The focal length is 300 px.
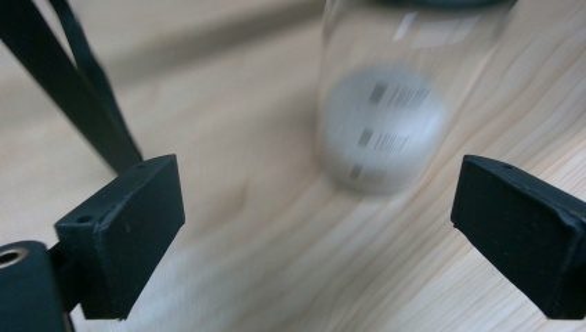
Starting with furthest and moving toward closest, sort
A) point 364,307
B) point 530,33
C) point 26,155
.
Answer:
1. point 530,33
2. point 26,155
3. point 364,307

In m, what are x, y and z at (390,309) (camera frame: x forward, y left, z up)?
(0.134, -0.044, -0.064)

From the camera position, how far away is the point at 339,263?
0.145 meters

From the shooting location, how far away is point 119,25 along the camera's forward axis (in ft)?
0.936

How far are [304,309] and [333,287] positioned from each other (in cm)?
1.7

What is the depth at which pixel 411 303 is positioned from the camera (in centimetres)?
13.5

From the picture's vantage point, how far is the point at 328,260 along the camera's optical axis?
14.6 centimetres

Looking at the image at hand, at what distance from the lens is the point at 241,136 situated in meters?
0.193

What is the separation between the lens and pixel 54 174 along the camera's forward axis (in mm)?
178

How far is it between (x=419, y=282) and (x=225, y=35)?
242 millimetres

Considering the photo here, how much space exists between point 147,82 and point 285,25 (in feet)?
0.431

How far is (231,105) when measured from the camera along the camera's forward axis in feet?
0.685

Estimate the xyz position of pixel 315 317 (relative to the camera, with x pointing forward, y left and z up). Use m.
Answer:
(0.132, -0.010, -0.067)

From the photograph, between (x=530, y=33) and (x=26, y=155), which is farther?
(x=530, y=33)

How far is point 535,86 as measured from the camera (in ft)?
0.711

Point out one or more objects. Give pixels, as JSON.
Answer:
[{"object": "clear jar", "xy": [394, 104]}]

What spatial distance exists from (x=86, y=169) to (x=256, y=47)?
156mm

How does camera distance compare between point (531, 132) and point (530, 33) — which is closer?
point (531, 132)
